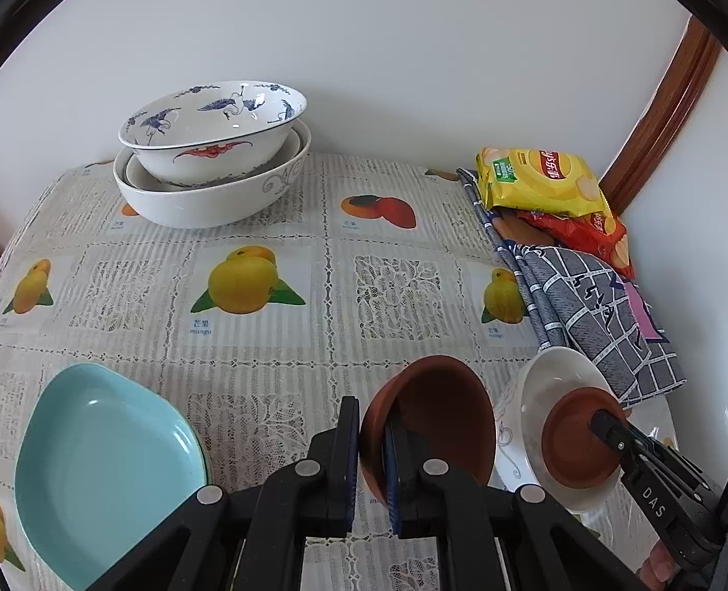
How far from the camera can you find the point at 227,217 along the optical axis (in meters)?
0.243

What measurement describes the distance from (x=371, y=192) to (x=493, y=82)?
247 mm

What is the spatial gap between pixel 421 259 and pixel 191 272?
0.202 meters

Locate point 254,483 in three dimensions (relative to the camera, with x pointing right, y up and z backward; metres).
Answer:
(-0.067, -0.111, -0.158)

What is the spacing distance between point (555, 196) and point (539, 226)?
0.205ft

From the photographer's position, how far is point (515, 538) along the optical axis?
0.173ft

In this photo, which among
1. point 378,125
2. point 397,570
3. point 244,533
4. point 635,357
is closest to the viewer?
point 244,533

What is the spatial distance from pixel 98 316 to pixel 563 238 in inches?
20.93

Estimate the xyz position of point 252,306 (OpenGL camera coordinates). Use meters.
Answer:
(-0.084, -0.007, -0.228)

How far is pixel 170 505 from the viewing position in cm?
12.7

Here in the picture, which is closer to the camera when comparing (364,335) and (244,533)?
(244,533)

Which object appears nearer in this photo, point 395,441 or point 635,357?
point 395,441

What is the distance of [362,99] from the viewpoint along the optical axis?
349 mm

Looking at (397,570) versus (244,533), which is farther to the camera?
(397,570)

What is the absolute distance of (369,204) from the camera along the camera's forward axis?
336 mm

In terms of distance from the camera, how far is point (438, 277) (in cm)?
28.3

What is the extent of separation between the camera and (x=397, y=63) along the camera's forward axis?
31.5 cm

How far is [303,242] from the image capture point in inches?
10.83

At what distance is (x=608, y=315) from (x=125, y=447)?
468 mm

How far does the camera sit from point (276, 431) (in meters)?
0.179

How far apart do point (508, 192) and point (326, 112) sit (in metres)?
0.246

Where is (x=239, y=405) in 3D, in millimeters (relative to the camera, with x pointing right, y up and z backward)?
(-81, -69, -185)

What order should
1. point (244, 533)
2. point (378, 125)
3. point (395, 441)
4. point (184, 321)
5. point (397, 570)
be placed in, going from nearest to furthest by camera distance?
point (244, 533) < point (395, 441) < point (397, 570) < point (184, 321) < point (378, 125)
